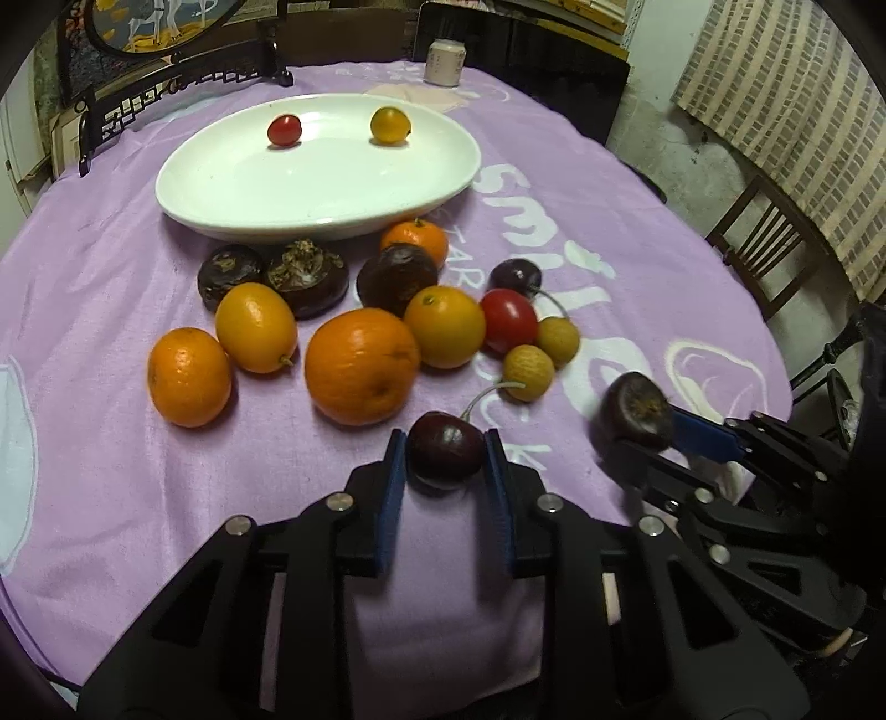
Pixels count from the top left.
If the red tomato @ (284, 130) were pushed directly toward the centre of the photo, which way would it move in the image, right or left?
Right.
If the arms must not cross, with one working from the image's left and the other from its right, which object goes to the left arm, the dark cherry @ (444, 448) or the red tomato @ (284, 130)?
The red tomato.
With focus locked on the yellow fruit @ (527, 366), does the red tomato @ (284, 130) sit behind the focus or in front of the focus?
Behind the focus.
